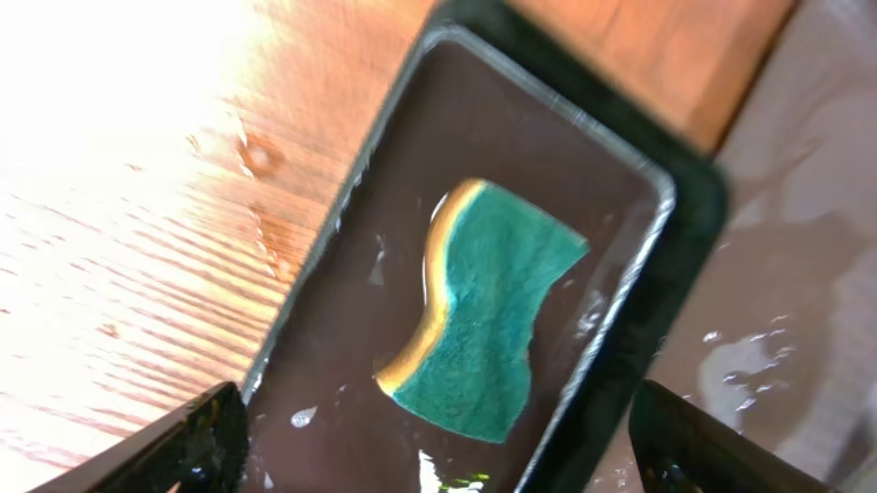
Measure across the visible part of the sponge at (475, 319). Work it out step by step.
Physical span ~ 11.4 cm
Opposite edges: (433, 424), (523, 200)
Apparent span = sqrt((523 - 433)**2 + (424 - 200)**2) = 241 px
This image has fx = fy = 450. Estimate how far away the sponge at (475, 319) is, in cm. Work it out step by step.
Distance from the camera = focal length * physical span / apparent span = 450 * 11.4 / 241 = 21.3 cm
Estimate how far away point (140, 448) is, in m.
0.07
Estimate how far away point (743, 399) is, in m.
0.32
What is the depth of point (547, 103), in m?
0.23
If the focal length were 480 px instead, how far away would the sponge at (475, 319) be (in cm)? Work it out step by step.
Distance from the camera = focal length * physical span / apparent span = 480 * 11.4 / 241 = 22.7 cm
